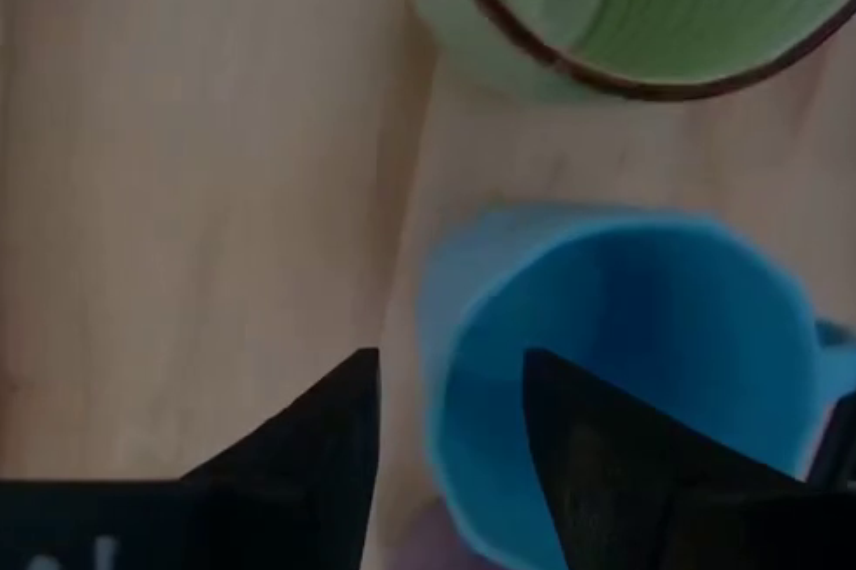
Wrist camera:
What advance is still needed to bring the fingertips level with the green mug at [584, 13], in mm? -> Close to 103mm.
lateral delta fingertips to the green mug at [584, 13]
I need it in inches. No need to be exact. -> Just about 2in to the right.
